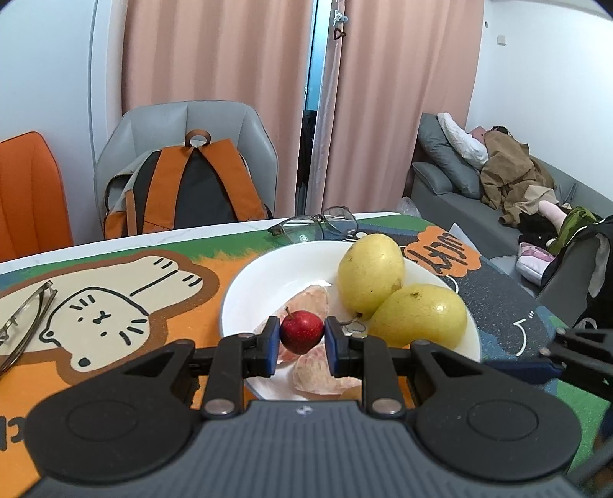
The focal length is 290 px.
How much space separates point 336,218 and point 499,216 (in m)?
1.626

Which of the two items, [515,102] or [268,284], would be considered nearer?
[268,284]

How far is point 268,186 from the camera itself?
0.670 metres

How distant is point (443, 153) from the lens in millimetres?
1736

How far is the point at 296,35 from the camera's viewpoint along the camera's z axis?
1098 millimetres

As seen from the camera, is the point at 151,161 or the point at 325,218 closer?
the point at 325,218

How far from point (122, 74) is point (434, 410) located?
142.5 cm

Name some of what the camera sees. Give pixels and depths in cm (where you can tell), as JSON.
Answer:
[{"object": "orange chair", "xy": [27, 192]}, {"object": "orange backpack", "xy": [188, 184], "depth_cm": 55.7}, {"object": "small red fruit", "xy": [302, 331], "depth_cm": 14.1}, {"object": "cartoon cat mat", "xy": [115, 307], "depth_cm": 22.7}, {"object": "sofa", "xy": [460, 199], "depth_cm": 167.5}, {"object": "white plate", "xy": [245, 276], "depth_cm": 22.8}]

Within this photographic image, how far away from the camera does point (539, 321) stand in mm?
264

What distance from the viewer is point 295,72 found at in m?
1.207

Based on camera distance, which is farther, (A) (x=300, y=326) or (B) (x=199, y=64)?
(B) (x=199, y=64)

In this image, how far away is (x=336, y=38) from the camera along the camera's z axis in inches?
45.35

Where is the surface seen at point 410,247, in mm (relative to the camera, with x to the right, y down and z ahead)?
(152, -12, 385)

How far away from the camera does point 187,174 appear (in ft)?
1.859

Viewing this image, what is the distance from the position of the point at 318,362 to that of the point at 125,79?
1.361 meters

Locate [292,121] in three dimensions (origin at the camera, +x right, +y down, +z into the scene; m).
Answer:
(-0.056, -0.691, 1.349)

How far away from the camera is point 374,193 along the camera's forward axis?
185.9 cm

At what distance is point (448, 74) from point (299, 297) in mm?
2255
